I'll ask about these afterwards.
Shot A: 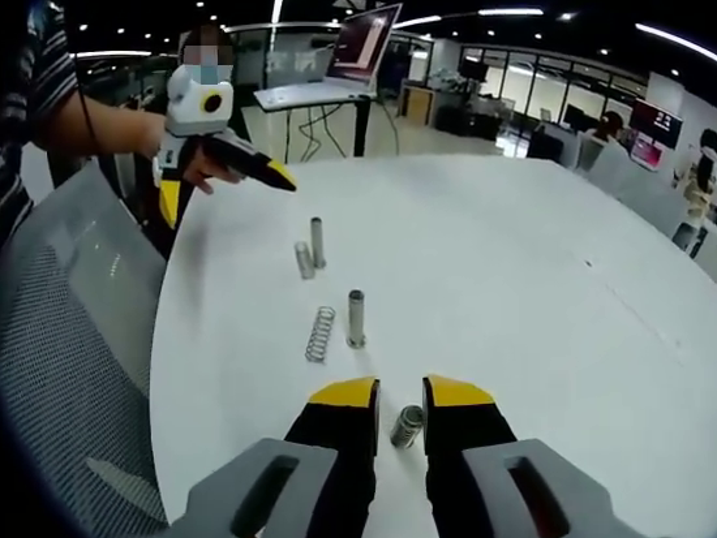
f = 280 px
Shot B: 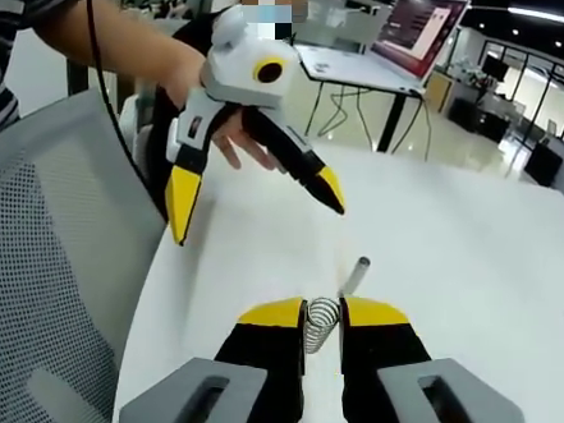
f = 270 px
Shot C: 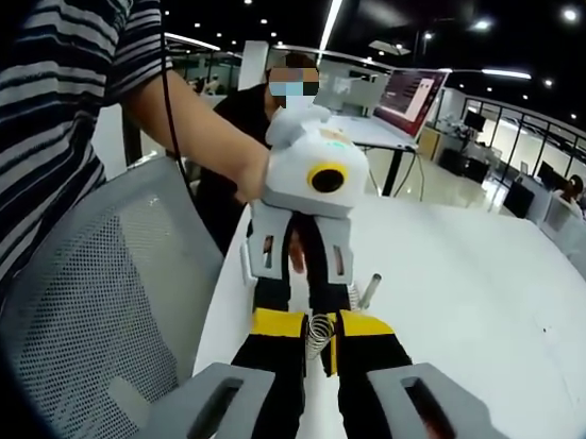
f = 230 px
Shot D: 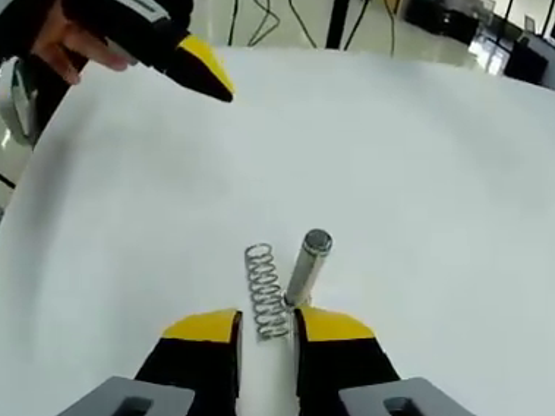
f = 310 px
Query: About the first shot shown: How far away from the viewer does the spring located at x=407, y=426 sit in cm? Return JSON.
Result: {"answer_cm": 13.4}
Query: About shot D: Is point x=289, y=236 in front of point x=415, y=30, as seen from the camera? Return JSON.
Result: {"answer": true}
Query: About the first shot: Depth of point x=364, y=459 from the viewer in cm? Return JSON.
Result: {"answer_cm": 5.9}
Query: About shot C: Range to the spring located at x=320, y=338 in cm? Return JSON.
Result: {"answer_cm": 11.7}
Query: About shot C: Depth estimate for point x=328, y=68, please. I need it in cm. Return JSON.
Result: {"answer_cm": 439.0}
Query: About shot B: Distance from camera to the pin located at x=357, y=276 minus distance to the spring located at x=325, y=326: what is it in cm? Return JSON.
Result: {"answer_cm": 11.4}
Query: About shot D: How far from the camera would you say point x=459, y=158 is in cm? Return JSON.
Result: {"answer_cm": 27.0}
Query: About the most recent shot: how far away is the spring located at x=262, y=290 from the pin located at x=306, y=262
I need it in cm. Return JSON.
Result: {"answer_cm": 4.6}
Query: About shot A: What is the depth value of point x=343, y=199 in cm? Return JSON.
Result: {"answer_cm": 44.5}
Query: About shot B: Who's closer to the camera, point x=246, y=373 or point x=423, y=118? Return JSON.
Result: {"answer": "point x=246, y=373"}
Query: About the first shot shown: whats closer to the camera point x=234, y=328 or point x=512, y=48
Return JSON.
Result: {"answer": "point x=234, y=328"}
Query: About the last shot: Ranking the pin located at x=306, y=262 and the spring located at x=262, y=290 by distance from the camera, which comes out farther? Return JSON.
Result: {"answer": "spring"}
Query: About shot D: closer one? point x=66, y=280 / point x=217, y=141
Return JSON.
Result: {"answer": "point x=66, y=280"}
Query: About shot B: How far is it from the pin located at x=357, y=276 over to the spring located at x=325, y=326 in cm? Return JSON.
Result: {"answer_cm": 12.3}
